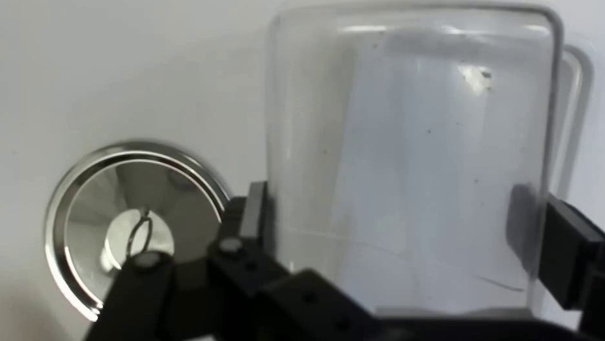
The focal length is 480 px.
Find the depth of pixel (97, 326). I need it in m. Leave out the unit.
0.092

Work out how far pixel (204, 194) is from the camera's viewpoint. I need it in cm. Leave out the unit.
23.5

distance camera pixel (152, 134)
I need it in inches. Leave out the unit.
9.2

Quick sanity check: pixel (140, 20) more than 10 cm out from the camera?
Yes

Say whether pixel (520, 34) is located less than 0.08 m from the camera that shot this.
No

